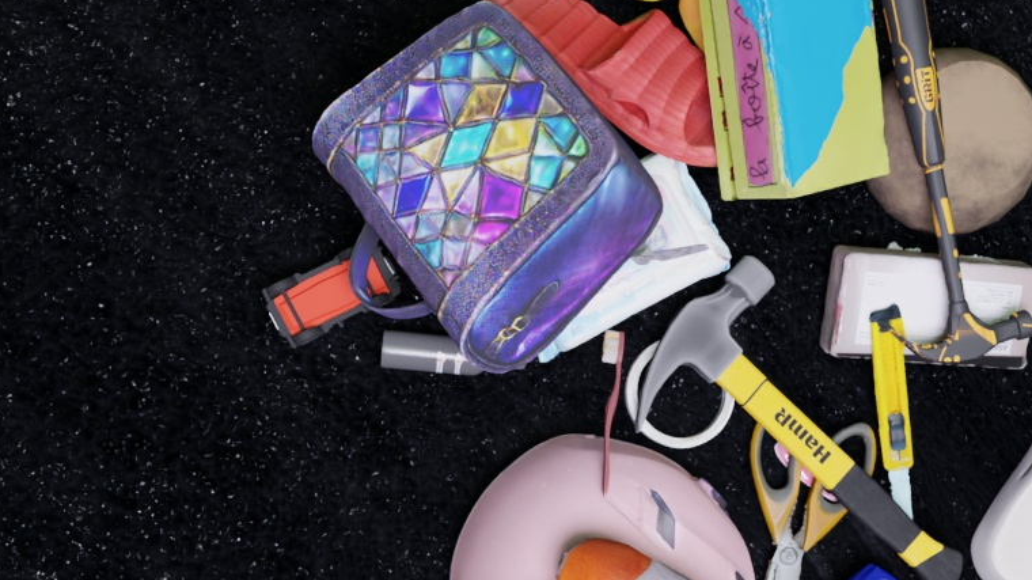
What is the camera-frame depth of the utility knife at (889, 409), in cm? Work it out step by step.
Opposite edges: (894, 305), (908, 515)
Real size across the view ≈ 17.9 cm
Apparent size = √((908 - 894)² + (515 - 305)²) = 210 px
Focal length ≈ 1250 px
Distance = focal length · real size / apparent size = 1250 · 17.9 / 210 = 106.5 cm
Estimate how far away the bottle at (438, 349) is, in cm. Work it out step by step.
Opposite edges: (380, 360), (484, 370)
Real size across the view ≈ 8.4 cm
Apparent size = √((484 - 380)² + (370 - 360)²) = 104 px
Distance = focal length · real size / apparent size = 1250 · 8.4 / 104 = 101.0 cm
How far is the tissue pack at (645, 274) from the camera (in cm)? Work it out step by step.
Opposite edges: (537, 356), (730, 258)
Real size across the view ≈ 17.4 cm
Apparent size = √((730 - 537)² + (356 - 258)²) = 216 px
Distance = focal length · real size / apparent size = 1250 · 17.4 / 216 = 100.7 cm
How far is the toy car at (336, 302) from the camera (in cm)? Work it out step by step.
Opposite edges: (272, 322), (389, 263)
Real size across the view ≈ 10.1 cm
Apparent size = √((389 - 272)² + (322 - 263)²) = 131 px
Distance = focal length · real size / apparent size = 1250 · 10.1 / 131 = 96.4 cm
